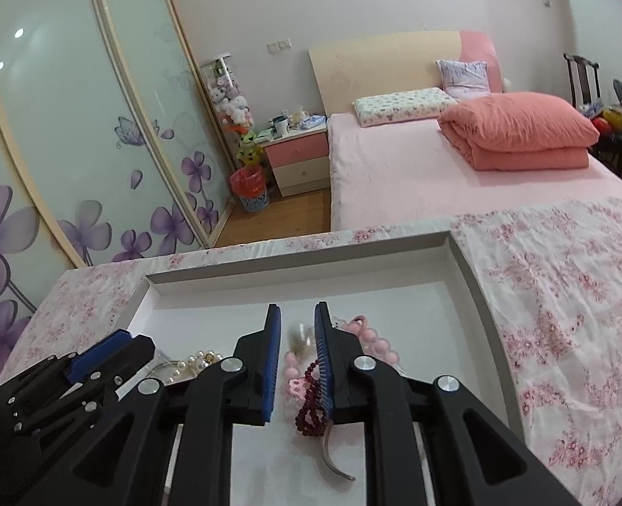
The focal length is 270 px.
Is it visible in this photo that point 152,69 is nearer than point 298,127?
Yes

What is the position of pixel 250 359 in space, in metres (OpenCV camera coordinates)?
(-0.019, 0.034, 0.081)

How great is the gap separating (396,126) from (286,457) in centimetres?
160.6

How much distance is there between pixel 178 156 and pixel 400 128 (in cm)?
134.7

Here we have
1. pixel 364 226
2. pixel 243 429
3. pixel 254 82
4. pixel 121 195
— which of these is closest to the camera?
pixel 243 429

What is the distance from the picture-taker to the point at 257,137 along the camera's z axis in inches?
70.56

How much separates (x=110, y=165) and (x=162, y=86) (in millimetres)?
729

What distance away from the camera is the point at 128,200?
43.21 inches

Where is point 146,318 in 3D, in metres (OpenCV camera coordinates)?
(-0.187, 0.077, 0.265)

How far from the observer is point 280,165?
1.868 meters

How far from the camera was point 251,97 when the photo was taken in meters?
1.859

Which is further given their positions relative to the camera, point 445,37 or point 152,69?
point 445,37

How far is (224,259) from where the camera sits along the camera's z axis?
32.5cm

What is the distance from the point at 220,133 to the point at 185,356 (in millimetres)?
2192

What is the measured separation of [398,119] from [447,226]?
1443 mm

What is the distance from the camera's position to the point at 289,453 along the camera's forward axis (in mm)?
141

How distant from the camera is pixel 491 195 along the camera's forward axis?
2.521 ft

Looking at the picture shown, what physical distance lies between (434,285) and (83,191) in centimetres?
125.2

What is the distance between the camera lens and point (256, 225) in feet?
6.026

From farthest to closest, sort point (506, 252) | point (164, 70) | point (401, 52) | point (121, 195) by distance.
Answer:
point (401, 52)
point (164, 70)
point (121, 195)
point (506, 252)

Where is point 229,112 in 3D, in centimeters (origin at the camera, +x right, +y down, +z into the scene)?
(-59.1, -102.8, 175.0)

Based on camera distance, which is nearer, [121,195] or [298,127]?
[121,195]

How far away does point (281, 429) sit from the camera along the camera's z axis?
156 millimetres
